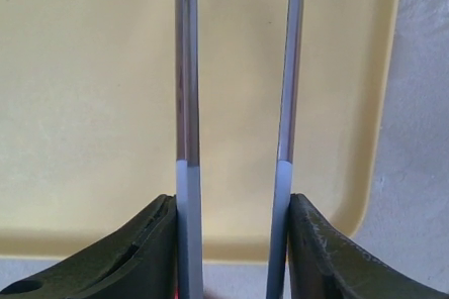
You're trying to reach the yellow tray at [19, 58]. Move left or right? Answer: Left!
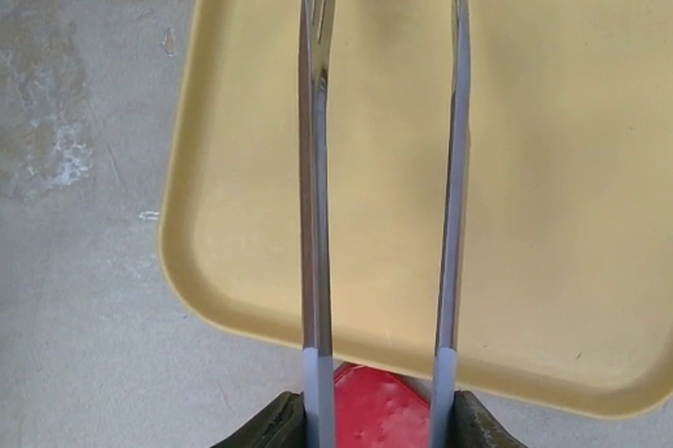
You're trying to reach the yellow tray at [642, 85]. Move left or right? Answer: Right!
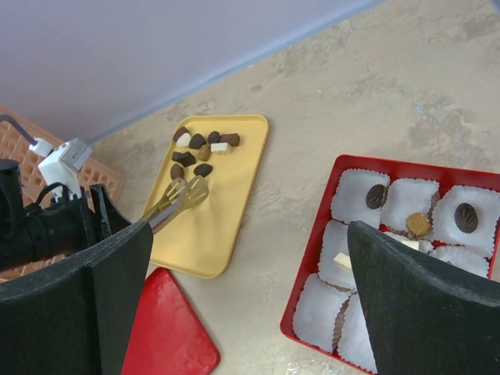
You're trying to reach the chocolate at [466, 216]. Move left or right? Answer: Right!
